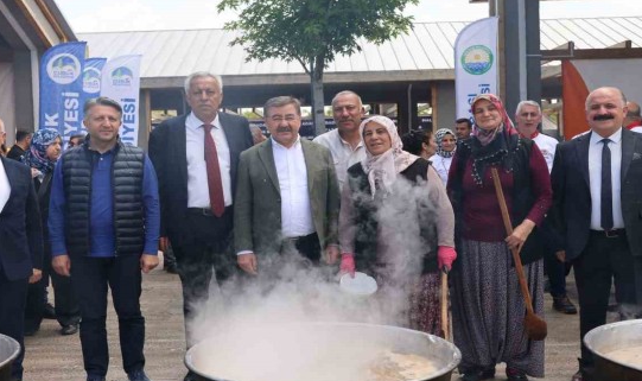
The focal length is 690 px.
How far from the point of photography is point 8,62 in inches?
445

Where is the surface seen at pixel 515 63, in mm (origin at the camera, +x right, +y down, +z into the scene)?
(2453, -1603, 8792)

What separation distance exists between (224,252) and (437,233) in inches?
53.4

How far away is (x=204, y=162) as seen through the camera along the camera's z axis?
438 centimetres

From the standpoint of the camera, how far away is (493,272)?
430cm

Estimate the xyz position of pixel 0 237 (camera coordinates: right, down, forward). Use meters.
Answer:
(-1.85, 0.27, 3.92)

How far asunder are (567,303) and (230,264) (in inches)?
141

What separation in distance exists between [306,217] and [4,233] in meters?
1.78

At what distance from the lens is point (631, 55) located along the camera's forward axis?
441 inches

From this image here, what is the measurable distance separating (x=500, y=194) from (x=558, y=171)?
0.53 meters

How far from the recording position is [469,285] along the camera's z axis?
439 cm

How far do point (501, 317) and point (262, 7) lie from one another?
371 inches

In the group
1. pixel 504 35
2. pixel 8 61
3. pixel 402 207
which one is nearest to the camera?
pixel 402 207

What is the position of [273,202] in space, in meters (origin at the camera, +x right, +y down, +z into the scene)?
(-0.29, 0.07, 4.17)

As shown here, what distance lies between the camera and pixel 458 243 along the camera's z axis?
444 centimetres

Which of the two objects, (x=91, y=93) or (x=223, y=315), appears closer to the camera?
(x=223, y=315)

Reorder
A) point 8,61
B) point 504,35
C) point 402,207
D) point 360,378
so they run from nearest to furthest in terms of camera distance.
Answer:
point 360,378 → point 402,207 → point 504,35 → point 8,61

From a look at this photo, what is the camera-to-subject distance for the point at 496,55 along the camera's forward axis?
860 centimetres

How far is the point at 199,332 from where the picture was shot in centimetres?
425

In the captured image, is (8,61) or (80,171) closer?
(80,171)

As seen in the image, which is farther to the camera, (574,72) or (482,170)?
(574,72)

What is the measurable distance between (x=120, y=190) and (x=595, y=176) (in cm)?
286

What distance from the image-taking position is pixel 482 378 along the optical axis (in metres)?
4.55
